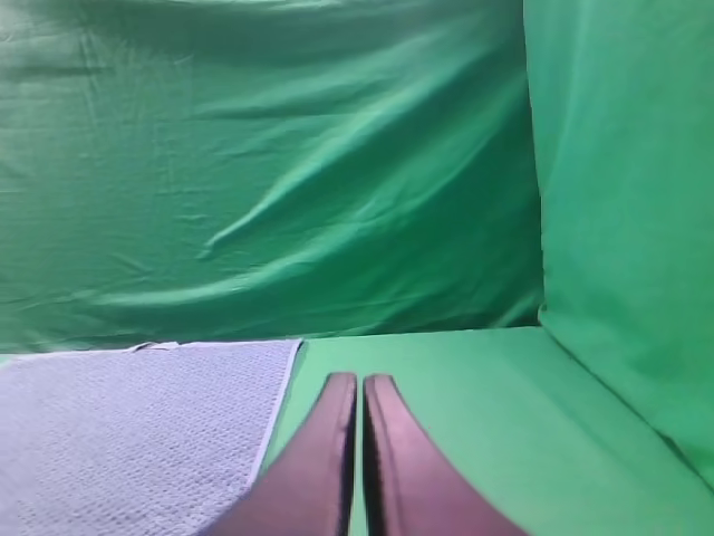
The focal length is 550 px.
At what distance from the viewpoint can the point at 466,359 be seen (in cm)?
65.1

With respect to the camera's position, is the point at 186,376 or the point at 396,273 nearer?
the point at 186,376

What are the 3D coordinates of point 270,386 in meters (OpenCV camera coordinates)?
(-0.098, 0.151, 0.623)

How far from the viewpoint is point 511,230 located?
2.417ft

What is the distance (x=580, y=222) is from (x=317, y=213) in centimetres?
33.5

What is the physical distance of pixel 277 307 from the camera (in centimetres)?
78.5

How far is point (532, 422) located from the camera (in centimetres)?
51.1

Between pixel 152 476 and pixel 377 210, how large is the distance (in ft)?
1.366

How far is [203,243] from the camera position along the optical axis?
2.536 ft

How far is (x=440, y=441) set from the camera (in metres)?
0.494

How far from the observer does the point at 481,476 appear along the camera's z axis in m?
0.444

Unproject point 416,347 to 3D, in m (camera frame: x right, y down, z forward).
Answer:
(0.075, 0.119, 0.695)

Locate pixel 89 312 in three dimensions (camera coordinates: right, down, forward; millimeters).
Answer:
(-390, 85, 809)

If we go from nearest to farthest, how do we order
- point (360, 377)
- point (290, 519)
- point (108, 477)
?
point (290, 519) < point (108, 477) < point (360, 377)

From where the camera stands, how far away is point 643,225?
467mm

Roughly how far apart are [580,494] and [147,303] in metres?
0.616

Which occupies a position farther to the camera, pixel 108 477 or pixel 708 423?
pixel 108 477

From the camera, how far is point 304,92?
2.339 feet

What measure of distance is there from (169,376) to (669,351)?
1.757 ft

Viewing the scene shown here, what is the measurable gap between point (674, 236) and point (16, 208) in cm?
80.5

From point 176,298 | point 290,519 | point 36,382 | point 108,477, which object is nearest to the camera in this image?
point 290,519

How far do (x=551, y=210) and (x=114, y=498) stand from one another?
547 millimetres

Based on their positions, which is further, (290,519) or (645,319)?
(645,319)
